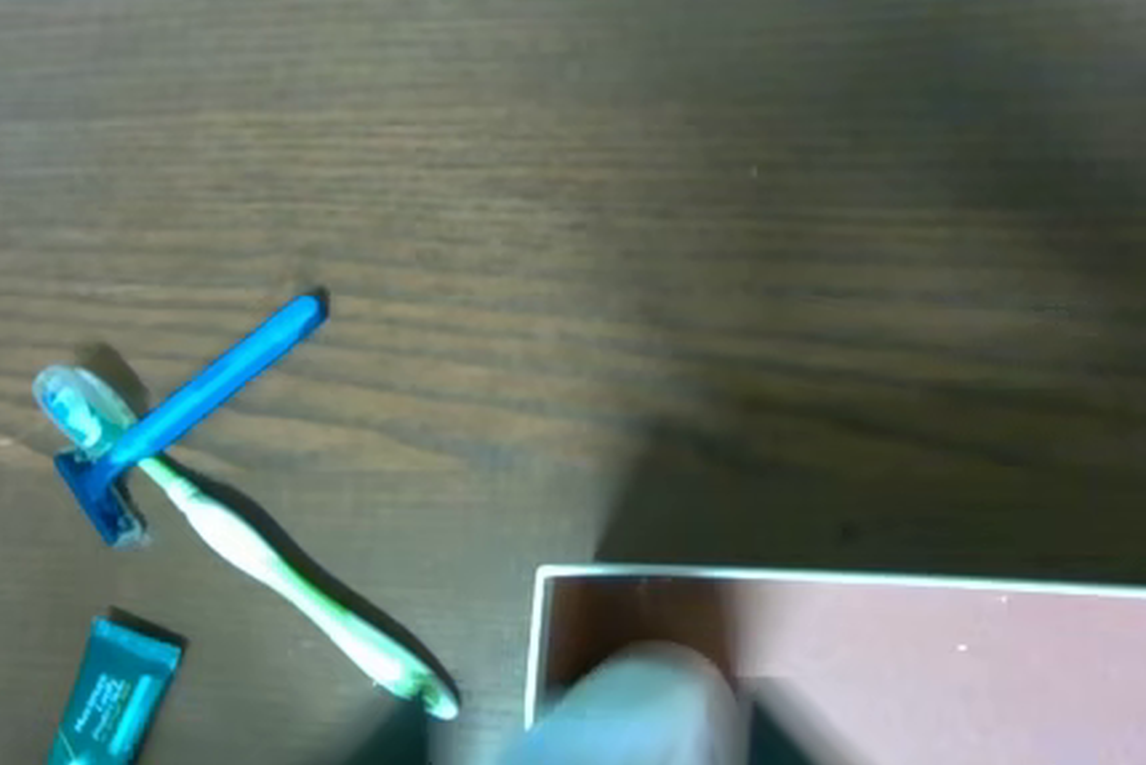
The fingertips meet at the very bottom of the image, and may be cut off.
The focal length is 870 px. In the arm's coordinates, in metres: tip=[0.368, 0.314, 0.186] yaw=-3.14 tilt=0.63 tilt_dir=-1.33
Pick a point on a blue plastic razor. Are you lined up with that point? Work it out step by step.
Blue plastic razor: pixel (91, 475)
Spot straight below the gripper: (681, 642)
Gap right in the picture: about -0.208 m
Gap up in the picture: about 0.054 m
Picture right, in the arm's axes = (cos(yaw), sin(yaw)) = (cos(-3.14), sin(-3.14)) = (-1.000, -0.002)
Picture up, in the arm's axes = (-sin(yaw), cos(yaw)) = (0.002, -1.000)
Move = gap right * picture right + gap up * picture up = -0.208 * (-1.000, -0.002) + 0.054 * (0.002, -1.000) = (0.208, -0.054) m
Goal = tip + move = (0.368, 0.314) + (0.208, -0.054) = (0.576, 0.260) m
Distance to move = sqrt(0.208^2 + (-0.054)^2) = 0.215 m
Lined up (within 0.02 m)? 0.215 >= 0.02, so no
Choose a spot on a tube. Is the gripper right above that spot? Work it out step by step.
Tube: pixel (134, 657)
Spot straight below the gripper: (681, 642)
Gap right in the picture: about -0.190 m
Gap up in the picture: about -0.009 m
Picture right, in the arm's axes = (cos(yaw), sin(yaw)) = (cos(-3.14), sin(-3.14)) = (-1.000, -0.002)
Picture up, in the arm's axes = (-sin(yaw), cos(yaw)) = (0.002, -1.000)
Move = gap right * picture right + gap up * picture up = -0.190 * (-1.000, -0.002) + (-0.009) * (0.002, -1.000) = (0.190, 0.009) m
Goal = tip + move = (0.368, 0.314) + (0.190, 0.009) = (0.558, 0.323) m
Distance to move = sqrt(0.190^2 + 0.009^2) = 0.190 m
Lined up (within 0.02 m)? 0.190 >= 0.02, so no
